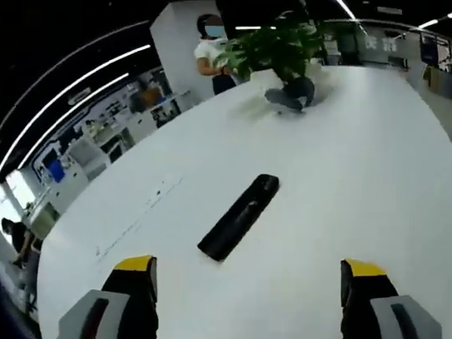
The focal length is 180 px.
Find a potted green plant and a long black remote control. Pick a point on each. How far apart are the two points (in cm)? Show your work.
Potted green plant: at (280, 46), depth ≈ 41.6 cm
Long black remote control: at (239, 216), depth ≈ 22.8 cm
Gap in the image plane ≈ 44.1 cm
Depth gap = 41.6 − 22.8 = 18.8 cm
Straight-line distance = √(gap in the image plane² + depth gap²) = √(44.1² + 18.8²) = 47.9 cm
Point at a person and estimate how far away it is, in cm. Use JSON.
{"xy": [211, 50], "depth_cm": 111.6}
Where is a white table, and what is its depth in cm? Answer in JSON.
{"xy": [375, 183], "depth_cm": 21.3}
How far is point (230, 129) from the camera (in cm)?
50.2
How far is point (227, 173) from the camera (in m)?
0.331
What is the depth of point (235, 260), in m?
0.190
